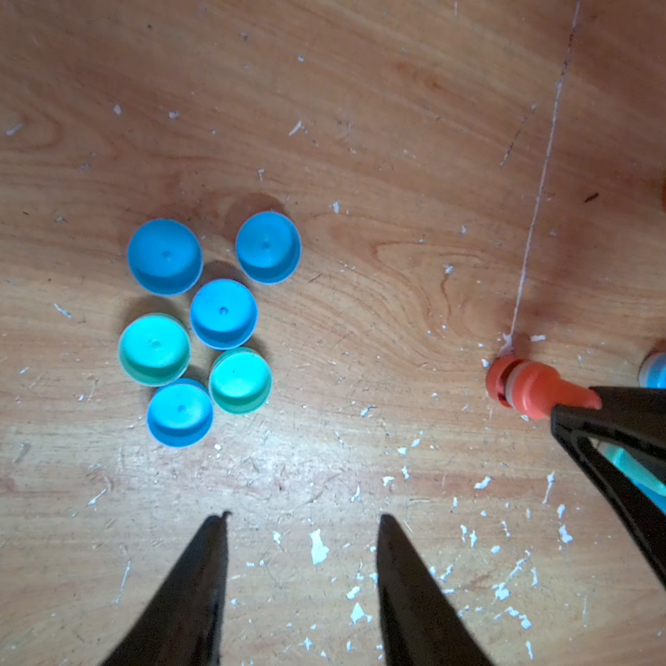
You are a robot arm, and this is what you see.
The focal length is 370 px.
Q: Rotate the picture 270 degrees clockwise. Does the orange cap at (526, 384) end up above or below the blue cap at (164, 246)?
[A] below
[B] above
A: [B] above
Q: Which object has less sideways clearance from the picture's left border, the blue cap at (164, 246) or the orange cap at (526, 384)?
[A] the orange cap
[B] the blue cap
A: [B] the blue cap
